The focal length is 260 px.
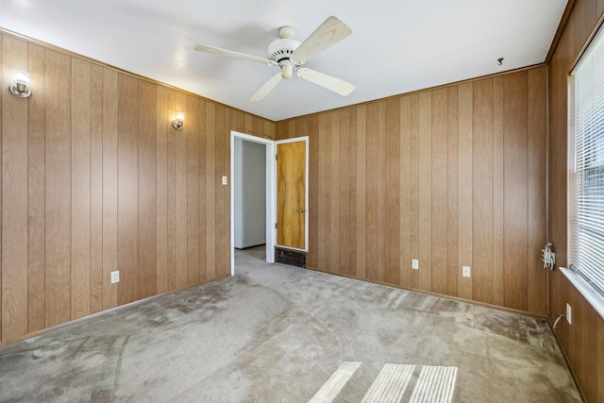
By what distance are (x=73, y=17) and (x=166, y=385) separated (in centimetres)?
266

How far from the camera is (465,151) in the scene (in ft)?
9.64

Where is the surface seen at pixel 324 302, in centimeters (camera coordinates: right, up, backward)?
(25, -114, -294)

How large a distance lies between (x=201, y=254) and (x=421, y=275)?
9.43ft

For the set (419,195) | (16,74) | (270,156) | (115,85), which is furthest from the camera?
(270,156)

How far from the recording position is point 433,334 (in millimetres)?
2264

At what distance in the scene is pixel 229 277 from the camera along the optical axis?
151 inches

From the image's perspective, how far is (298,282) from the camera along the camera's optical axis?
3590 mm

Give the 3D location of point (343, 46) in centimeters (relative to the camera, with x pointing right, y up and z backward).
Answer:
(35, 133, -223)

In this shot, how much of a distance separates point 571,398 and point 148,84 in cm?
439

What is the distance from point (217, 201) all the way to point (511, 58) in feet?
12.1

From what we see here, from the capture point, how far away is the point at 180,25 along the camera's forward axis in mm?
1982

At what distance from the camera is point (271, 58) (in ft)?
6.78

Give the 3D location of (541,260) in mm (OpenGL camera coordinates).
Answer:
(2354, -576, -2562)

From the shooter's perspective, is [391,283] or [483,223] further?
[391,283]

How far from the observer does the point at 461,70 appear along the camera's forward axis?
2.67m

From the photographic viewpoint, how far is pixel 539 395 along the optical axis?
157 centimetres

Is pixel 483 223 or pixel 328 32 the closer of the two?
pixel 328 32

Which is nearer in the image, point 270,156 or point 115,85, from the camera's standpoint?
point 115,85

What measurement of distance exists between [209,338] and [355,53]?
280 centimetres

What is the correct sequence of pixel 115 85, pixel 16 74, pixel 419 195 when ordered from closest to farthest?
1. pixel 16 74
2. pixel 115 85
3. pixel 419 195

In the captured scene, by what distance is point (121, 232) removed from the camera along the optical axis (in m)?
2.77

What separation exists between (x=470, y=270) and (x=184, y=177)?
3585mm
